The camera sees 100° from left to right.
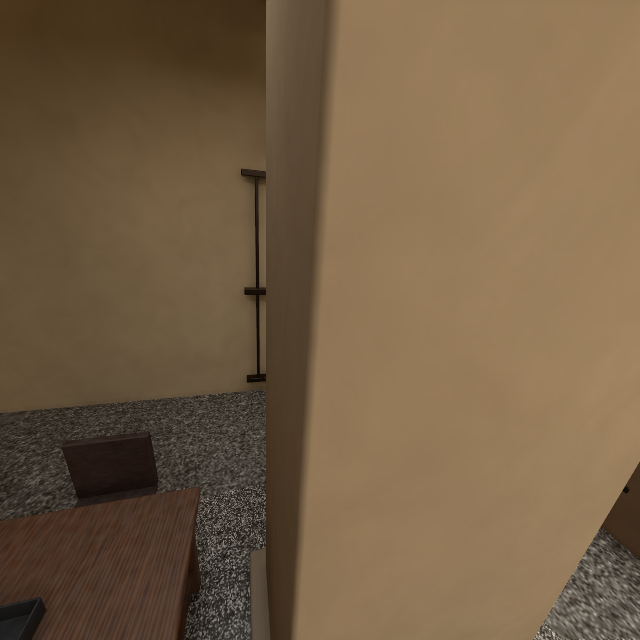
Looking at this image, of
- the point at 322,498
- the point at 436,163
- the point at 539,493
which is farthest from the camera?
the point at 539,493

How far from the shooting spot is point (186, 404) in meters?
3.260

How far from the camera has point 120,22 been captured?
2175 mm

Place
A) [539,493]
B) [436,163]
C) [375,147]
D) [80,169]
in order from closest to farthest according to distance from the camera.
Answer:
[375,147], [436,163], [539,493], [80,169]

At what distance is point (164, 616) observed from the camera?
1.002m

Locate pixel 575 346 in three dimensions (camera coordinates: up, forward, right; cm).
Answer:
(-5.1, 51.4, 48.9)

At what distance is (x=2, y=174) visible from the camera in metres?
2.297

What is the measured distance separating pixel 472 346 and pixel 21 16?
3785mm

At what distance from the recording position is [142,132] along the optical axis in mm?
2438

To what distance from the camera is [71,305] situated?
275.1 cm

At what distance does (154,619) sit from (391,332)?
1.434 meters

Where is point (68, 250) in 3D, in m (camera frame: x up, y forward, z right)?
(0.670, 2.591, -2.426)

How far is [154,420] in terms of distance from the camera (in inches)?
116.99

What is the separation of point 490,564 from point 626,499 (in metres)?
2.348

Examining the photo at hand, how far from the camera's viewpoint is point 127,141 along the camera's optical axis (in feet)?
7.981

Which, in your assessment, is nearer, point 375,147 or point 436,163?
point 375,147

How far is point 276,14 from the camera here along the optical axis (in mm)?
596

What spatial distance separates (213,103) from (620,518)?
15.925 feet

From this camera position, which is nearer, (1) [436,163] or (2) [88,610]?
(1) [436,163]

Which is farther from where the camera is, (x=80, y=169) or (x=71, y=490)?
(x=80, y=169)

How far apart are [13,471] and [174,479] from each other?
4.468 feet

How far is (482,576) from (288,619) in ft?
1.776

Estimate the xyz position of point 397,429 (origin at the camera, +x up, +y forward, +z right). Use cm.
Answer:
(-19.0, 46.6, 13.4)
